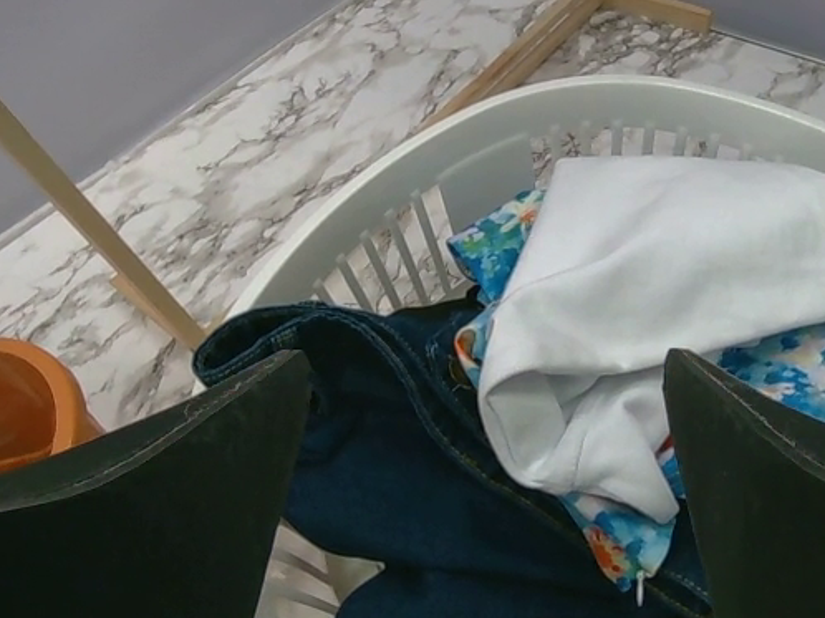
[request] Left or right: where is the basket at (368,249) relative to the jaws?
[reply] left
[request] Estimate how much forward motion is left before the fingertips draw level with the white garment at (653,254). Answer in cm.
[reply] 12.6 cm
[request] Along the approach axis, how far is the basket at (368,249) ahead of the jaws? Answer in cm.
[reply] 20.0 cm
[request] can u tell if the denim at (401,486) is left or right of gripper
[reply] left
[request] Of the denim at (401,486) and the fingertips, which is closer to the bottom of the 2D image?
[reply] the denim at (401,486)
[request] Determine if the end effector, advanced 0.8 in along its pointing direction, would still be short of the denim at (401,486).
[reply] yes
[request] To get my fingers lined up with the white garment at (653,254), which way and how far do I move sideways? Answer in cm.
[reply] 7.5 cm to the right
